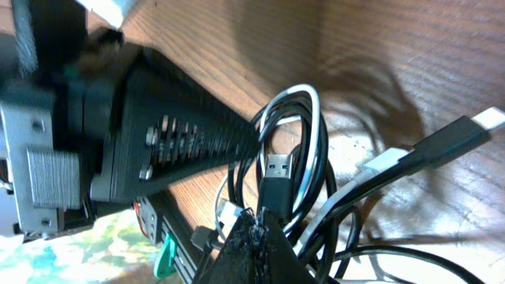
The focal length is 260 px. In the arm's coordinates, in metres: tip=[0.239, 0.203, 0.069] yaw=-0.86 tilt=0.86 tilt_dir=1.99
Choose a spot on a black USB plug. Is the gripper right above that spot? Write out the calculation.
Black USB plug: pixel (275, 170)
Going straight down, the gripper lands at: (283, 218)
Gap right in the picture: about -0.012 m
Gap up in the picture: about 0.017 m
Picture right, in the arm's axes = (cos(yaw), sin(yaw)) = (cos(-0.86), sin(-0.86)) = (0.652, -0.758)
Picture up, in the arm's axes = (-sin(yaw), cos(yaw)) = (0.758, 0.652)
Move = gap right * picture right + gap up * picture up = -0.012 * (0.652, -0.758) + 0.017 * (0.758, 0.652) = (0.005, 0.020) m
Goal = tip + move = (0.239, 0.203) + (0.005, 0.020) = (0.244, 0.223) m
Distance to move = sqrt(0.005^2 + 0.020^2) = 0.021 m
Lined up (within 0.02 m)? 0.021 >= 0.02, so no
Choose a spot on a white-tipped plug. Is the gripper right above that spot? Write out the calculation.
White-tipped plug: pixel (488, 119)
Going straight down, the gripper lands at: (283, 218)
Gap right in the picture: about 0.052 m
Gap up in the picture: about 0.042 m
Picture right, in the arm's axes = (cos(yaw), sin(yaw)) = (cos(-0.86), sin(-0.86)) = (0.652, -0.758)
Picture up, in the arm's axes = (-sin(yaw), cos(yaw)) = (0.758, 0.652)
Move = gap right * picture right + gap up * picture up = 0.052 * (0.652, -0.758) + 0.042 * (0.758, 0.652) = (0.066, -0.012) m
Goal = tip + move = (0.239, 0.203) + (0.066, -0.012) = (0.305, 0.191) m
Distance to move = sqrt(0.066^2 + (-0.012)^2) = 0.067 m
Lined up (within 0.02 m)? 0.067 >= 0.02, so no
